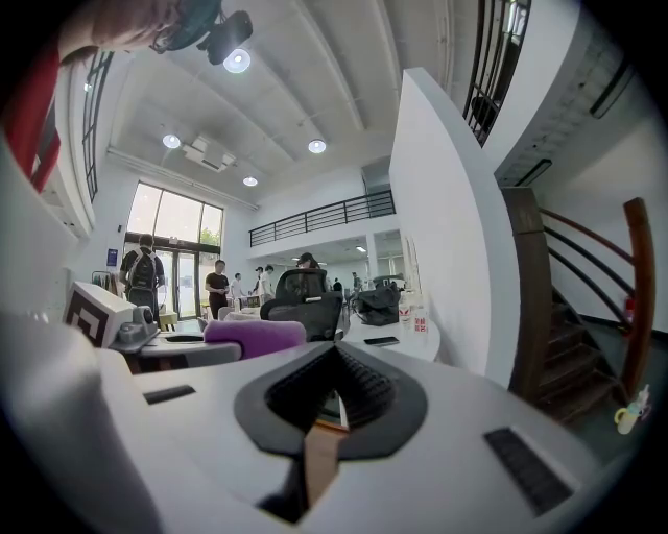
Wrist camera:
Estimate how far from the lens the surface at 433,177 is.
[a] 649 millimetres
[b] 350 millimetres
[a] 649 millimetres
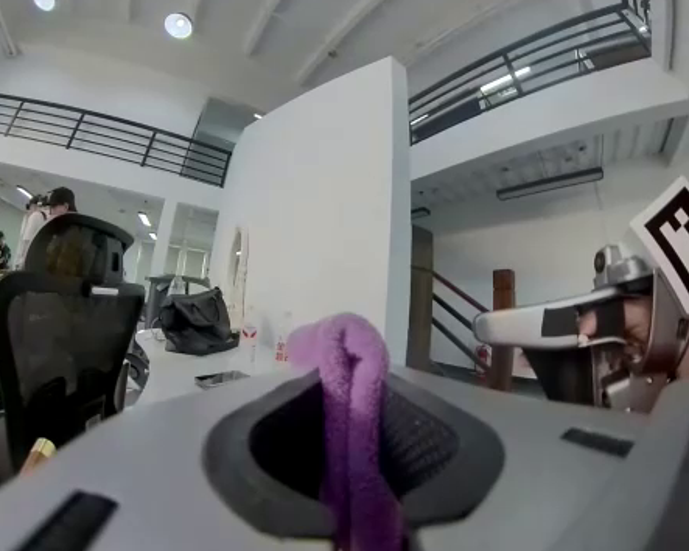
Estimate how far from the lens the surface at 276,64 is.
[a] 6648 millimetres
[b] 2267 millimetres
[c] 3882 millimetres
[c] 3882 millimetres
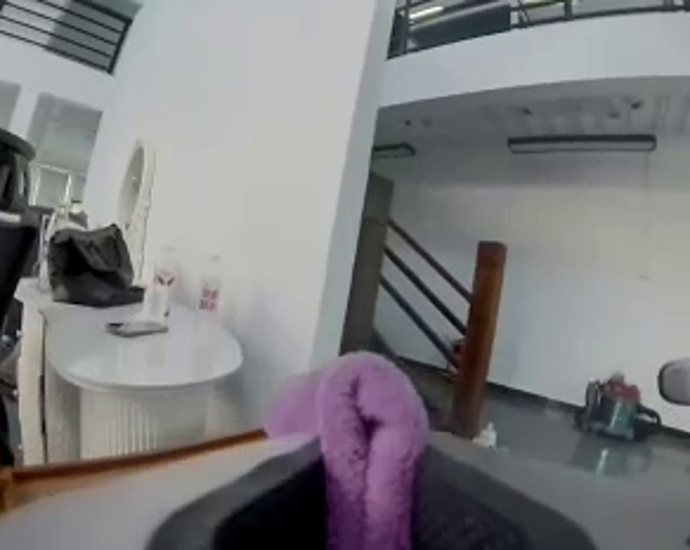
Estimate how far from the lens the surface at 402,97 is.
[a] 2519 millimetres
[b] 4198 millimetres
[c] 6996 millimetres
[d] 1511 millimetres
[a] 2519 millimetres
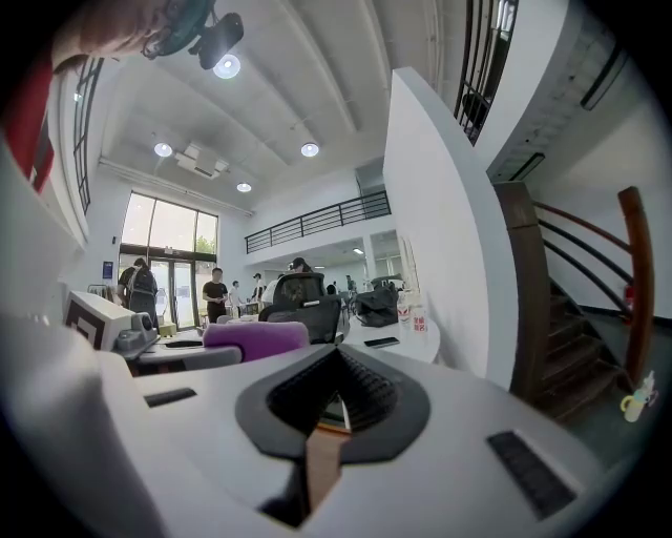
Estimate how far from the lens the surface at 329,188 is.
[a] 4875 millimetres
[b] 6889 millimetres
[a] 4875 millimetres
